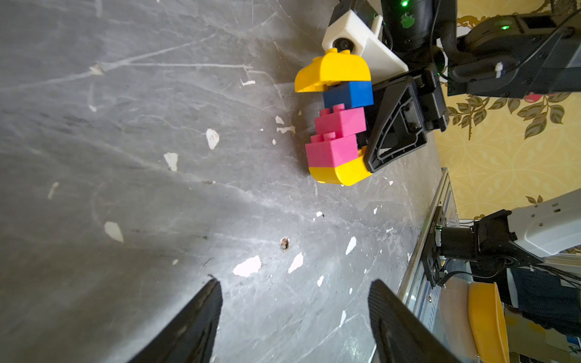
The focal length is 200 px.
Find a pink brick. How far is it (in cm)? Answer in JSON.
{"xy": [327, 154], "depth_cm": 16.0}
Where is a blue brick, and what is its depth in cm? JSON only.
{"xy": [354, 93], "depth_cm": 15.7}
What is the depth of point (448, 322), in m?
0.464
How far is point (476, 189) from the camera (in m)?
0.633
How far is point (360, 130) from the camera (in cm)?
16.8
